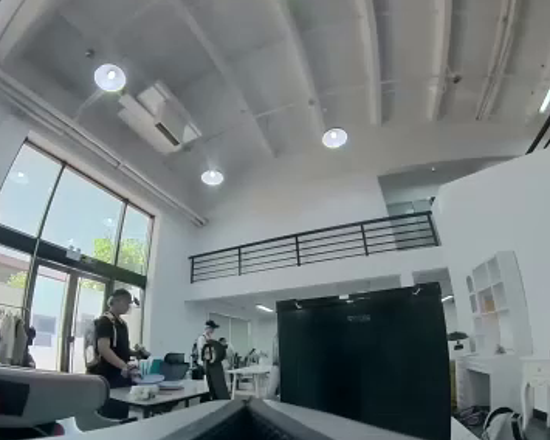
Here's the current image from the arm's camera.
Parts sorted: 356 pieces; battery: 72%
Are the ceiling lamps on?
Yes, they are lit.
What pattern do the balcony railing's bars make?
Horizontal parallel lines.
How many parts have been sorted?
356 pieces have been sorted.
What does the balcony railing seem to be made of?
Dark-painted metal.
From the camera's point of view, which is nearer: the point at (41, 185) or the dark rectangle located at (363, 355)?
It looks like the dark rectangle located at (363, 355) is nearer.
